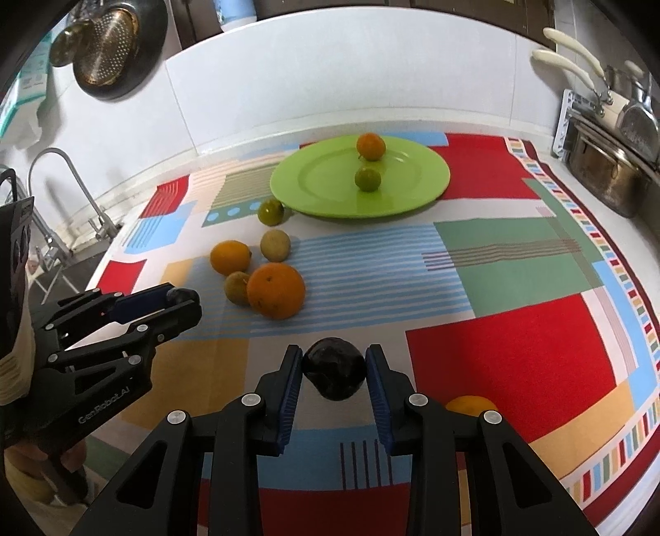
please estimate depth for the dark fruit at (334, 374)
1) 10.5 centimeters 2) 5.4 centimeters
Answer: 1
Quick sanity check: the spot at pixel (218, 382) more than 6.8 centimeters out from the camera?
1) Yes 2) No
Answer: 1
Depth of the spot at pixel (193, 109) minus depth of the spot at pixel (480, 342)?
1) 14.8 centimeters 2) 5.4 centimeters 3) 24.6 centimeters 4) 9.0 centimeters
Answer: 1
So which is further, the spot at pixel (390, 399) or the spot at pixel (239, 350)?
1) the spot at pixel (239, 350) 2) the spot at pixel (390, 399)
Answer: 1
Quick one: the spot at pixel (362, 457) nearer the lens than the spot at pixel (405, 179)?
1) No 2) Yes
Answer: 2
